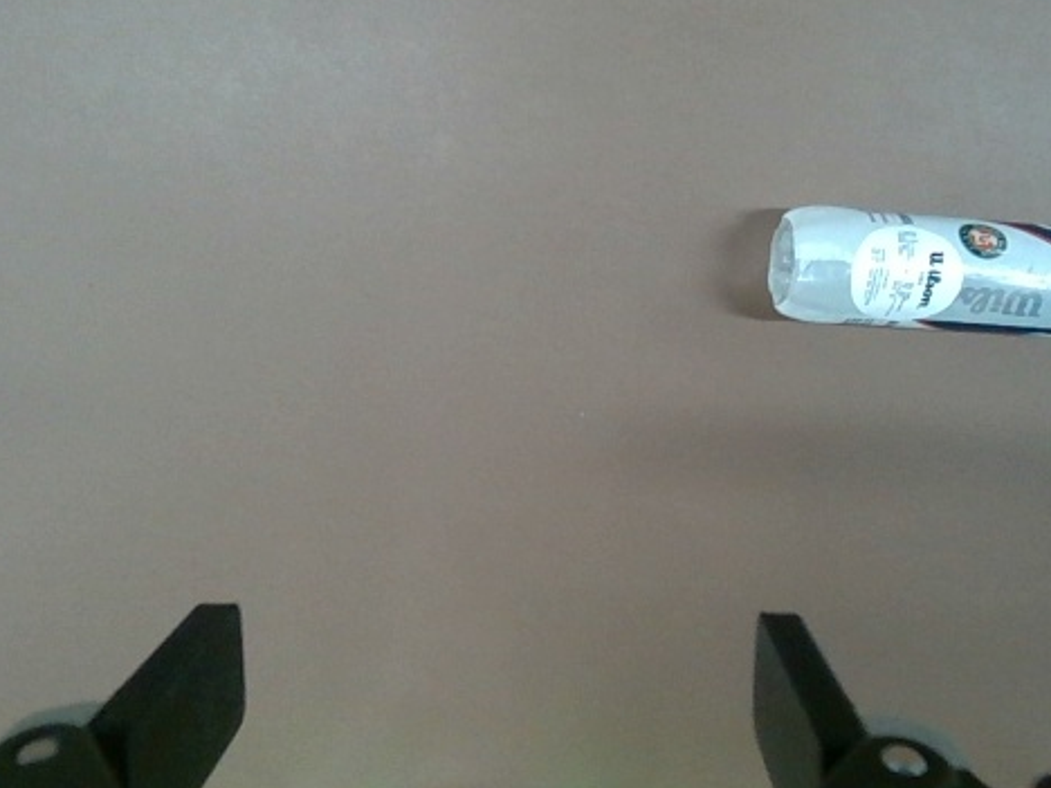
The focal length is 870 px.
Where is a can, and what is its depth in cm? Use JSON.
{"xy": [874, 268], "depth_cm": 53.0}
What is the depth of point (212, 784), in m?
0.68
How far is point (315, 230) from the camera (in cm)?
59.7
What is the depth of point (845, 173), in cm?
59.3
